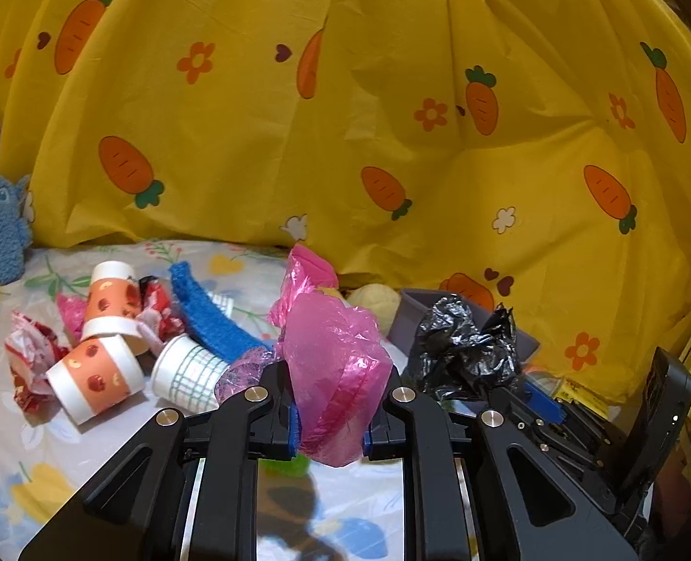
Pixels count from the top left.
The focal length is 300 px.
Depth reading at the spot at pixel (455, 368), in centimeters? Round it. Just the number.
20
Could you estimate how far the spot at pixel (160, 152) is from the camera, in centimeters? Round it. Just the number.
41
Between the spot at pixel (297, 95) and the spot at pixel (202, 382), which is at greater depth?
spot at pixel (297, 95)
how far is the spot at pixel (202, 382) from the spot at pixel (491, 213) in real life
[centimeters] Round it. Just the number.
67
